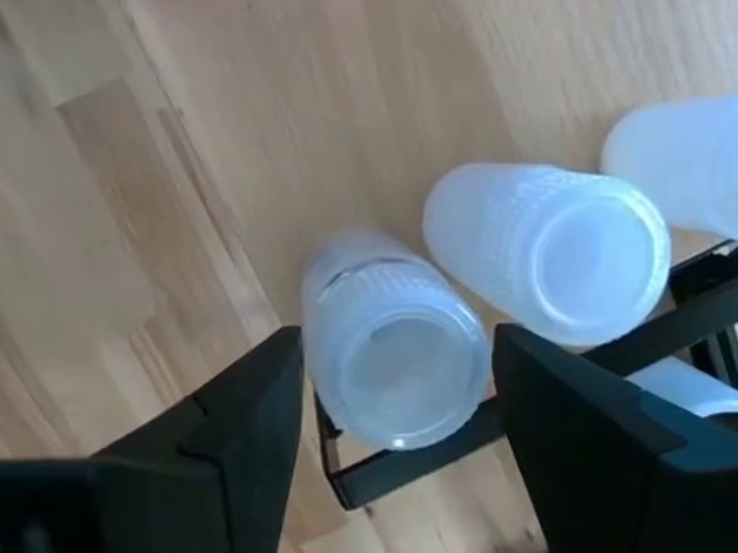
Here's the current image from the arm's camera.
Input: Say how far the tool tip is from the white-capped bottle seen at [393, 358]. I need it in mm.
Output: 8 millimeters.
